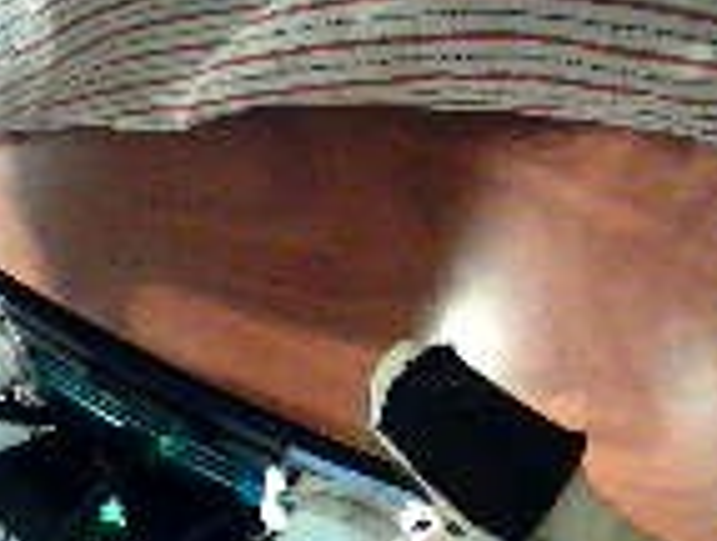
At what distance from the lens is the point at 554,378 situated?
0.104 m

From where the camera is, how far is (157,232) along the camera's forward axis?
11.8cm

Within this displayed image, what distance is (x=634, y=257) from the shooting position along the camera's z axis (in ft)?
0.268

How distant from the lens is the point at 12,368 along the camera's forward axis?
327 mm

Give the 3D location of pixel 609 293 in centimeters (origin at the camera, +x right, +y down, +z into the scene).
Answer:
(6.3, 0.5, 8.8)

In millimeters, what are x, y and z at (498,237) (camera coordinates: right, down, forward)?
(34, -8, 90)

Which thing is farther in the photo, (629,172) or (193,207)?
(193,207)

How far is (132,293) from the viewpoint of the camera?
139 mm

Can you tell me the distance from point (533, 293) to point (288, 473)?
249 millimetres

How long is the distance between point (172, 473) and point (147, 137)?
0.408 metres

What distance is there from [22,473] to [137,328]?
43.9 centimetres

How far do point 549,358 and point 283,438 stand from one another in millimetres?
217

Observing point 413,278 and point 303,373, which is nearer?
point 413,278

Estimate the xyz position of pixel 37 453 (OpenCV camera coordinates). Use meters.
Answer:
(-0.441, 0.255, 0.374)

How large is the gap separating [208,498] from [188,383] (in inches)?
7.65

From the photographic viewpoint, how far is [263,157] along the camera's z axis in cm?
9.6

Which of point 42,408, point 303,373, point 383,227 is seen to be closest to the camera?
point 383,227

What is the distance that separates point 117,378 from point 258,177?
11.66 inches

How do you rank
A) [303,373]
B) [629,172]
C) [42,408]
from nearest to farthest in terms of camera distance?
1. [629,172]
2. [303,373]
3. [42,408]

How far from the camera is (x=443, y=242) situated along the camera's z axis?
94 millimetres

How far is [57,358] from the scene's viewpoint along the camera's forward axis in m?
0.313

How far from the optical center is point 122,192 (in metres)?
0.113

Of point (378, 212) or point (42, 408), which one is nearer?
point (378, 212)
